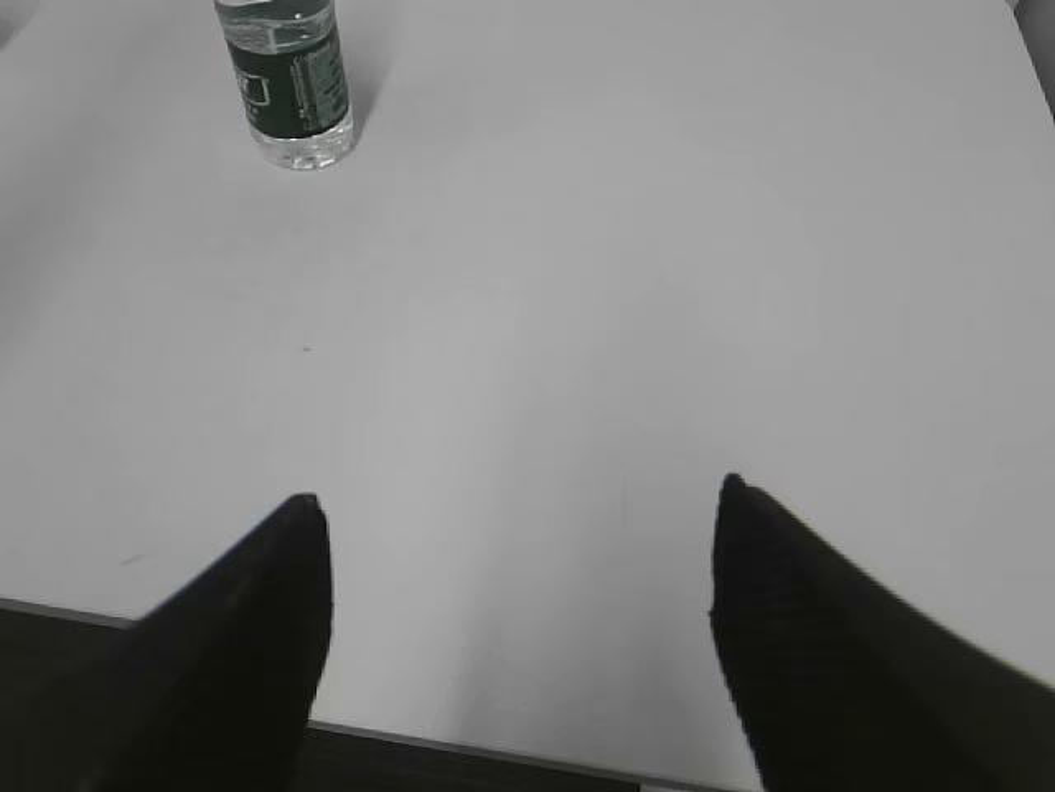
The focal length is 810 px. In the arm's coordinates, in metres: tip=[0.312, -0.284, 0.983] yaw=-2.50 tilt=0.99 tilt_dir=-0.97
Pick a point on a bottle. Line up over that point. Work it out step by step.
Bottle: at (284, 42)
Spot straight below the gripper: (478, 747)
Offset right in the image ≈ -0.101 m
Offset up in the image ≈ 0.304 m
Image right, in the arm's axes = (cos(yaw), sin(yaw)) = (cos(-2.50), sin(-2.50)) = (-0.801, -0.598)
Image up, in the arm's axes = (-sin(yaw), cos(yaw)) = (0.598, -0.801)
Move = offset right * image right + offset up * image up = -0.101 * (-0.801, -0.598) + 0.304 * (0.598, -0.801) = (0.263, -0.183) m
Target = tip + move = (0.312, -0.284) + (0.263, -0.183) = (0.575, -0.467) m
Length of the move = sqrt(0.263^2 + (-0.183)^2) = 0.320 m
Lined up to begin with (within 0.02 m)? 0.320 >= 0.02, so no
